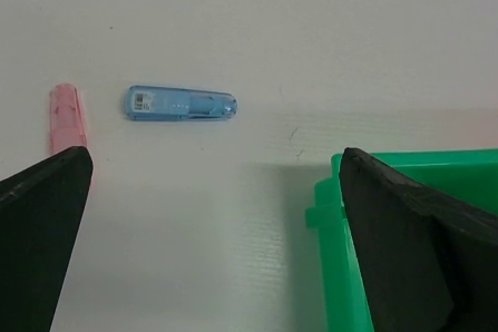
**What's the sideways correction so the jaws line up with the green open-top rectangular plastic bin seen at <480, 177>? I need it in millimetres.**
right 170 mm

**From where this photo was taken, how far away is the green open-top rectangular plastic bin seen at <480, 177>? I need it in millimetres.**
~282 mm

